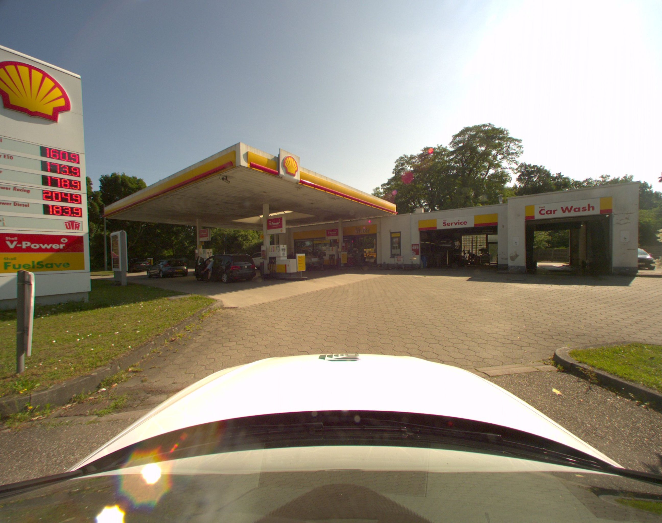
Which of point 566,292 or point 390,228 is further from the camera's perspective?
point 390,228

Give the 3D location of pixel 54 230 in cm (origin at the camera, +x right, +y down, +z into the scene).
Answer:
(-821, -85, 724)

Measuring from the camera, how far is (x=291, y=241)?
94.6ft

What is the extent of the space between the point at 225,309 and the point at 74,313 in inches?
147

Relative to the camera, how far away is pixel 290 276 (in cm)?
1470

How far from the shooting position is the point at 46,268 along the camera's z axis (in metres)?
7.15

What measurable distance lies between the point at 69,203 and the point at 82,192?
0.48 m

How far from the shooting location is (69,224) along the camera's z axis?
24.5 ft

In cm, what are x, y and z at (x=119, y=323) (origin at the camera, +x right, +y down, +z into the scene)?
(-475, 139, 546)

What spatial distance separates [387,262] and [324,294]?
1320 centimetres

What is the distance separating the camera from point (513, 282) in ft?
35.6

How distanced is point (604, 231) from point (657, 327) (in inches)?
611

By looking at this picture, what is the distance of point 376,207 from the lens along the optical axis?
18426mm

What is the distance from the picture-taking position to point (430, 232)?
23.5m

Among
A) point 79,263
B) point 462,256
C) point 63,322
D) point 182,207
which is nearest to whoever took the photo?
point 63,322

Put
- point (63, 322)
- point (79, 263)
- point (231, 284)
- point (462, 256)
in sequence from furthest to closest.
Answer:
point (462, 256) > point (231, 284) > point (79, 263) > point (63, 322)

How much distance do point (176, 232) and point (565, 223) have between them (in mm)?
41497

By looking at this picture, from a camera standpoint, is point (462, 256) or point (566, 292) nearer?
point (566, 292)

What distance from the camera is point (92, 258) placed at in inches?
313

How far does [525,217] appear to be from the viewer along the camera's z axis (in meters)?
14.6

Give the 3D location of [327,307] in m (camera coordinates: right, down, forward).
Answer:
(-0.25, 1.38, 7.27)

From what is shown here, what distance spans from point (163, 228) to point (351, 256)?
92.1ft

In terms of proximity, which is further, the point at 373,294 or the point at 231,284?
the point at 231,284
